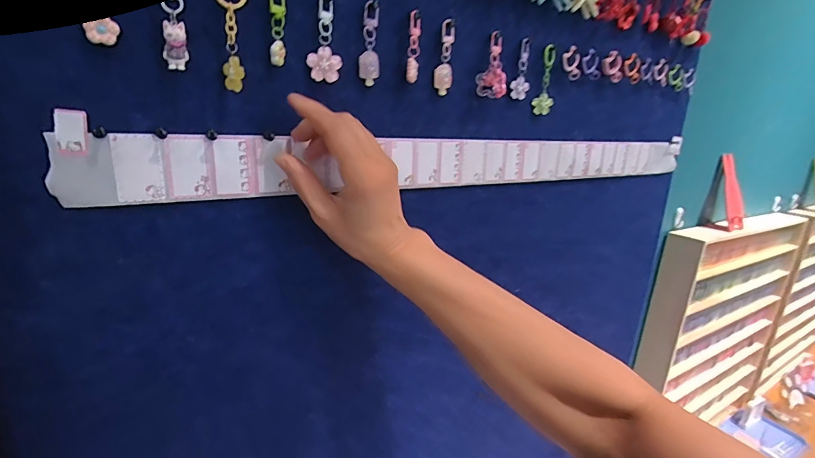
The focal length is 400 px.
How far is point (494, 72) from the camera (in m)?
0.41
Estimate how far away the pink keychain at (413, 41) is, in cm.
37.2
